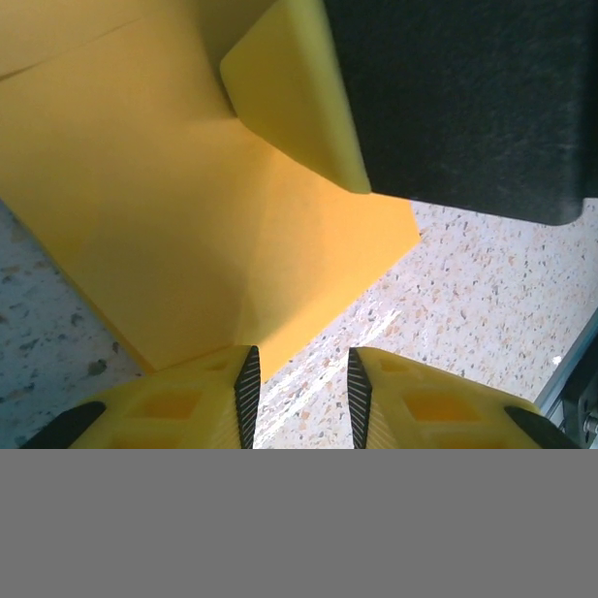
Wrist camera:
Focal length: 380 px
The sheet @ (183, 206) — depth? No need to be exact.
About 9 cm.
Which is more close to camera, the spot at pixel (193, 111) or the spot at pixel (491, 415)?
The spot at pixel (491, 415).
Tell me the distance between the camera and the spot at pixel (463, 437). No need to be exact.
About 6 cm.
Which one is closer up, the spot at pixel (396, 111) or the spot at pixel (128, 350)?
The spot at pixel (396, 111).
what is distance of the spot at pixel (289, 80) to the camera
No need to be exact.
About 6 cm.
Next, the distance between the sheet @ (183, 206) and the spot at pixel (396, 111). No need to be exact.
About 5 cm.
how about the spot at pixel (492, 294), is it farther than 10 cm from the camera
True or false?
True.
